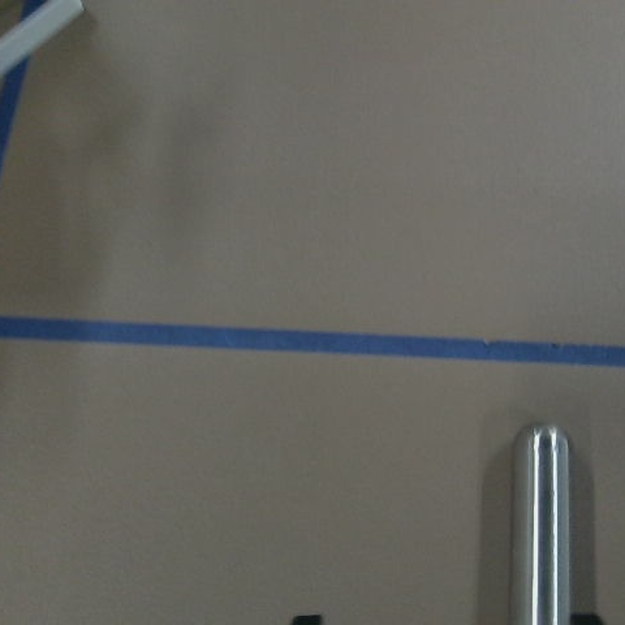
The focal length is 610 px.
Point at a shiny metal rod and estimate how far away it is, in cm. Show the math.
Position in the image: (542, 449)
Opposite edges: (513, 525), (569, 525)
Size in pixels = 569 - 513 = 56 px
True size ≈ 2.2 cm
Distance = focal length × true size / size in pixels = 610 × 2.2 / 56 = 24.0 cm
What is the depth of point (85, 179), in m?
0.280
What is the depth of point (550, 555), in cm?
23.5
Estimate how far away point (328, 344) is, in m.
0.266
